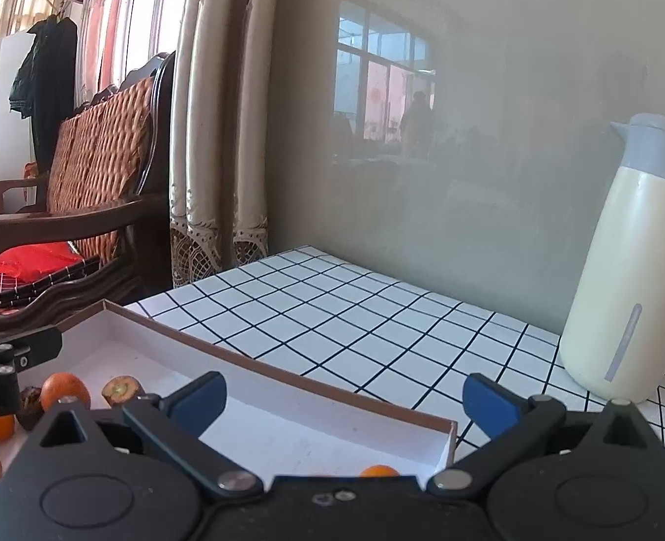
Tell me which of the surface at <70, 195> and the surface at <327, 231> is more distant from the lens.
the surface at <70, 195>
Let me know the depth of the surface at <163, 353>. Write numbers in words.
twenty-nine centimetres
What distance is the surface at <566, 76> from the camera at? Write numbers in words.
thirty-two centimetres
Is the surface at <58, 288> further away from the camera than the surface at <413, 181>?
yes
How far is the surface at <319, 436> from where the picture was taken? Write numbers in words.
twenty-four centimetres
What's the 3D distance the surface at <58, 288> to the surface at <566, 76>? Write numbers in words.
ninety-four centimetres
